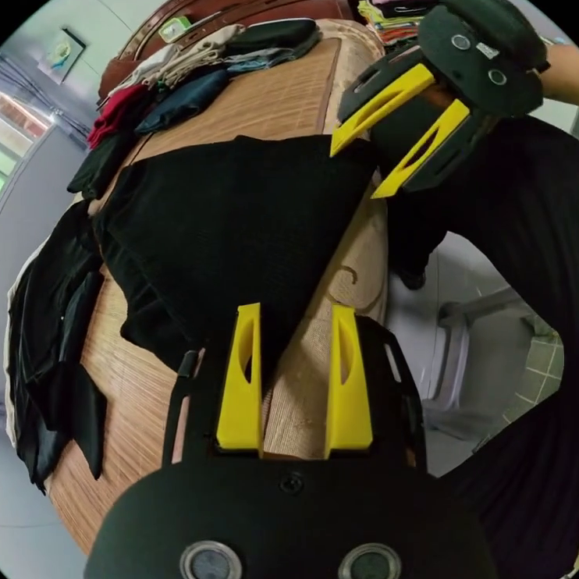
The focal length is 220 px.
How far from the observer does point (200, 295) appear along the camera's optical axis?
10.58 inches

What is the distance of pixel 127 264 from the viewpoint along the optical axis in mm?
391

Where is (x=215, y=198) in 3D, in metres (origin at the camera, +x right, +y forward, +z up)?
(-0.114, 0.319, 0.143)

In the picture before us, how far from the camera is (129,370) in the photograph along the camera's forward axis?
1.082 feet

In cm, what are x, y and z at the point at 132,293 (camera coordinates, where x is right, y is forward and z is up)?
(-29.0, 34.8, 0.0)

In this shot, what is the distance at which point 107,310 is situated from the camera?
0.425 meters

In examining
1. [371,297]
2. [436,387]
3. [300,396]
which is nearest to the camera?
[300,396]

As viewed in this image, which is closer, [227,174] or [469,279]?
[227,174]

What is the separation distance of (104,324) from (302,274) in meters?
0.496

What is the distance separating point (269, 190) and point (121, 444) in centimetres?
53.2

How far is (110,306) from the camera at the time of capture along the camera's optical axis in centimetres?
42.5

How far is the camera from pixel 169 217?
1.173 feet

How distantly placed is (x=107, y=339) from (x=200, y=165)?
0.426 m

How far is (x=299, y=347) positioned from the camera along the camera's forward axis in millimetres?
250

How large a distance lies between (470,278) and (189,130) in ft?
4.176

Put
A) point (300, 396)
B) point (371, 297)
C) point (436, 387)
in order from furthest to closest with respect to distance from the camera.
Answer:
point (436, 387)
point (371, 297)
point (300, 396)

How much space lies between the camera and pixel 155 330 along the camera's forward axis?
28.6 centimetres

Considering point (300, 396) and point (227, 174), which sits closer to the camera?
point (300, 396)

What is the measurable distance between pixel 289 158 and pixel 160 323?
0.982 ft

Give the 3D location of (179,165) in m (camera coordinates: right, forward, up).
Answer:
(-0.240, 0.411, 0.278)

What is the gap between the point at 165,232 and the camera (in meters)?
0.348

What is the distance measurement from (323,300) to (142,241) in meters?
0.365

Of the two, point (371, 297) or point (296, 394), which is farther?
point (371, 297)
